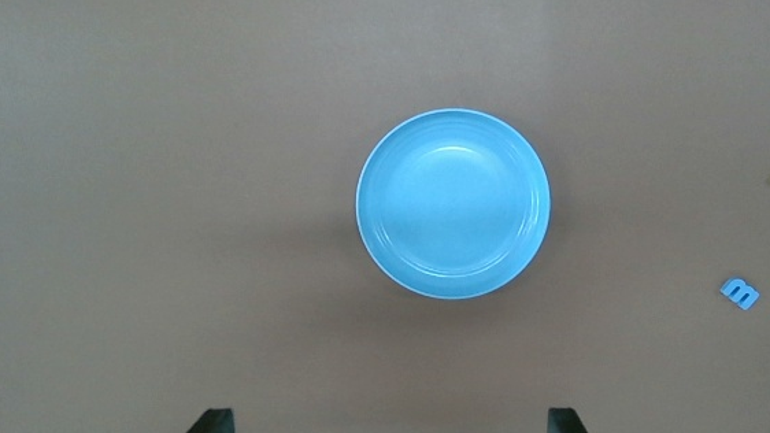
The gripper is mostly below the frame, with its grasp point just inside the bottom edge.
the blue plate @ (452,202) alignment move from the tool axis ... 4 cm to the right, 5 cm up
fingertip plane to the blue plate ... 40 cm
